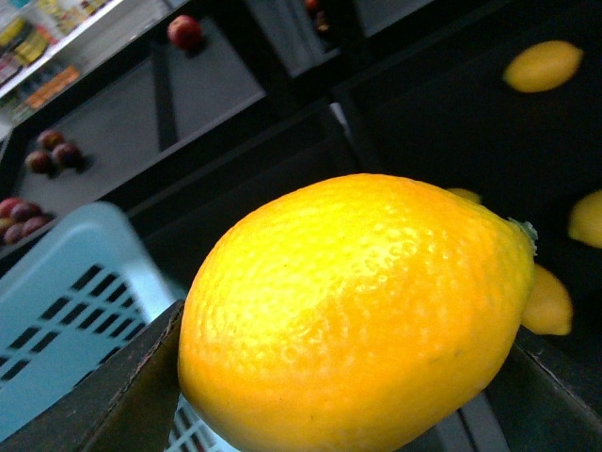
Question: What's the depth to pixel 501,310?
Answer: about 2.7 inches

Question: Estimate, in the real 3D scene, the distance from pixel 542,298 to pixel 102,205.
Answer: about 16.2 inches

Question: what is distance of pixel 387,388 to the camera
Answer: about 2.4 inches

Question: Tell me how far into the scene pixel 92,307 sits, measured from the camera.
Answer: about 10.8 inches

Question: Which is farther away in this picture, pixel 299,86 or pixel 542,298?
Answer: pixel 299,86

